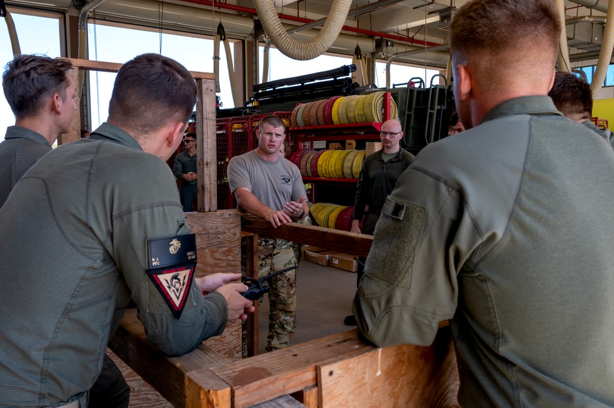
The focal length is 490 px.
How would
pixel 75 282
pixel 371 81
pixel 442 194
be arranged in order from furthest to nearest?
1. pixel 371 81
2. pixel 75 282
3. pixel 442 194

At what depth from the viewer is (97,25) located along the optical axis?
32.2 ft

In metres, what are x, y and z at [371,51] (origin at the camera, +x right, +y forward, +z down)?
(1.73, 13.40, -4.15)

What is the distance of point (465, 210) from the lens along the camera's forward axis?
0.93 metres

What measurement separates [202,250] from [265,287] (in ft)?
4.92

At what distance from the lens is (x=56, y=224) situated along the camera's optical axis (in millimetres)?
1177

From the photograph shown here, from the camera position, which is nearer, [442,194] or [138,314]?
[442,194]

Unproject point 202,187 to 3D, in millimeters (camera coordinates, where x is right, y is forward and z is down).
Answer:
(-649, 3024, -102)

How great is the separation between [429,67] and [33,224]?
16425 millimetres

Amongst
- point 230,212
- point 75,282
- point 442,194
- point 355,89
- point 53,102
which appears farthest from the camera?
point 355,89

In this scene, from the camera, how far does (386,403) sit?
1.24 meters

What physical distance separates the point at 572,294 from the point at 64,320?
1.12 meters

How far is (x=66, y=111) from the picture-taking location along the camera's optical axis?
2227 millimetres

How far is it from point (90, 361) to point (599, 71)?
520 centimetres

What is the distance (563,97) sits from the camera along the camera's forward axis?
2366 millimetres

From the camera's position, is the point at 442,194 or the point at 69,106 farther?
the point at 69,106

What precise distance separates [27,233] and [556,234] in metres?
1.18

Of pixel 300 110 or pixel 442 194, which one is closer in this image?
pixel 442 194

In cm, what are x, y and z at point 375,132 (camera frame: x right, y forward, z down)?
(103, 748, -109)

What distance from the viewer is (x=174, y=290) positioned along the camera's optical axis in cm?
120

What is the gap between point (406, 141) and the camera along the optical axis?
738cm

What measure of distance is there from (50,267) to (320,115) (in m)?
6.77

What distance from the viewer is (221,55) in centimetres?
1260
